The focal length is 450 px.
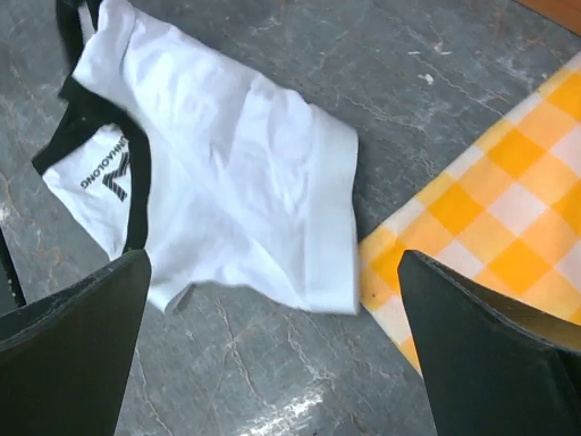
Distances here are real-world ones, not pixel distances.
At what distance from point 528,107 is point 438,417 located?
242 millimetres

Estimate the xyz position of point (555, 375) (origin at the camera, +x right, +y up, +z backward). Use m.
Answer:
(0.041, -0.024, -0.070)

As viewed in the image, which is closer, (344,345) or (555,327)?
(555,327)

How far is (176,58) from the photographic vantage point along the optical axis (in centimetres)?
32.0

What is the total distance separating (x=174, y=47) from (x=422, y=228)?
8.67 inches

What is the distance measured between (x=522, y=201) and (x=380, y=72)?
13.1cm

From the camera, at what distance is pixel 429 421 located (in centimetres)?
27.6

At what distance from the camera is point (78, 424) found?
3.89 inches

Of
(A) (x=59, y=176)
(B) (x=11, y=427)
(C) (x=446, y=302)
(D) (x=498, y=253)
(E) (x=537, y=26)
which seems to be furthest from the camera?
(A) (x=59, y=176)

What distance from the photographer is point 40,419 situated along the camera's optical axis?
3.26 inches

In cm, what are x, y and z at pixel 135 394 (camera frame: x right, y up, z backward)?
(-11.0, -12.5, -31.5)

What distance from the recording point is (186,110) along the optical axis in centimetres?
31.5

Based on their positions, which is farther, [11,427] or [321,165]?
[321,165]

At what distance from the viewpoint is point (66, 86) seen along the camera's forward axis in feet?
1.155

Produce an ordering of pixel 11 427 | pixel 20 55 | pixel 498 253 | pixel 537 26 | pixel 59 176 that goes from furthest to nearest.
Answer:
pixel 20 55 → pixel 59 176 → pixel 537 26 → pixel 498 253 → pixel 11 427

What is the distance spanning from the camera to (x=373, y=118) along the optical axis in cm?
31.6

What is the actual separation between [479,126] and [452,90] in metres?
0.032

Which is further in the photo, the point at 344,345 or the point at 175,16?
the point at 175,16

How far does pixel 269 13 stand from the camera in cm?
34.7

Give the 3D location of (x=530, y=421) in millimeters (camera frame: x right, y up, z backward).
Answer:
(41, -35, -77)

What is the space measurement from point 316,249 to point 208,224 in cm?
8.5

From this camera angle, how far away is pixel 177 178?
33.7cm

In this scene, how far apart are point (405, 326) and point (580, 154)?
0.498 ft
